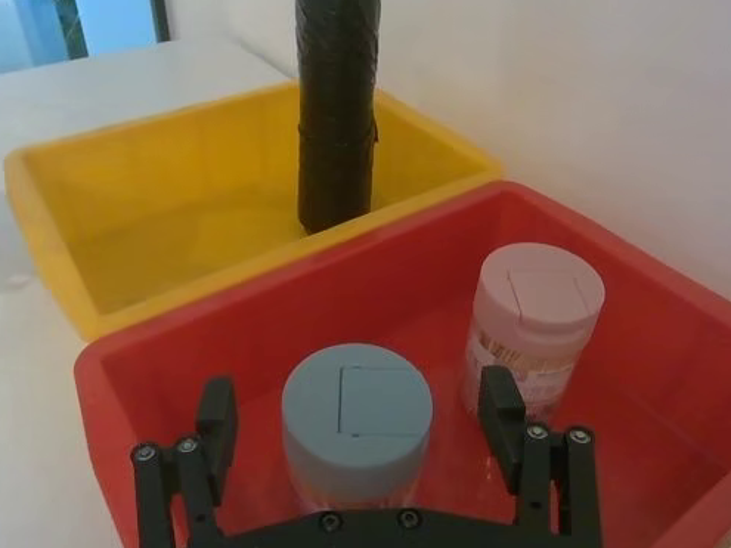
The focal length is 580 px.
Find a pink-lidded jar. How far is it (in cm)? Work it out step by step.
Location: (539, 294)
Endpoints: (472, 323), (587, 341)
Span in the image = sqrt((587 - 472)**2 + (341 - 323)**2) = 116 px
True span ~ 4.5 cm
Depth = focal length * true span / span in the image = 580 * 4.5 / 116 = 22.5 cm
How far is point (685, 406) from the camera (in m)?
0.258
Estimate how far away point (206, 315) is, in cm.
23.5
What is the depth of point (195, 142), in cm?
38.4
